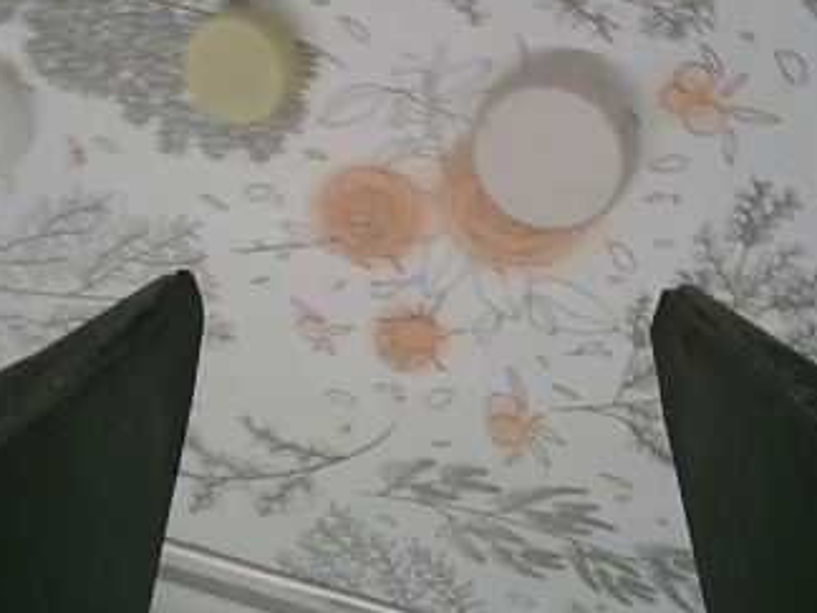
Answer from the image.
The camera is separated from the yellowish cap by 25 centimeters.
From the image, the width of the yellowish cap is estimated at 3 centimeters.
